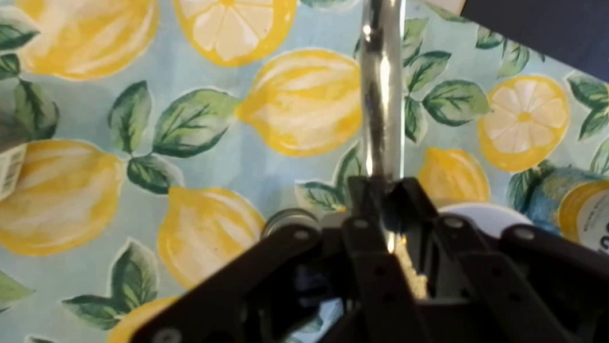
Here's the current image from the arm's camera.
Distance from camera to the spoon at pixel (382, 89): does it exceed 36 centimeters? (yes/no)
no

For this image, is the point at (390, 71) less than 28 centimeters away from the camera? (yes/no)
yes

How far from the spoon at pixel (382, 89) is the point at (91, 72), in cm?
17.3 centimeters

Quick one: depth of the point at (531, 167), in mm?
328 millimeters

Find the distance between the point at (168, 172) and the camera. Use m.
0.262 meters

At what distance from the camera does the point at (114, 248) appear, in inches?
10.4 inches

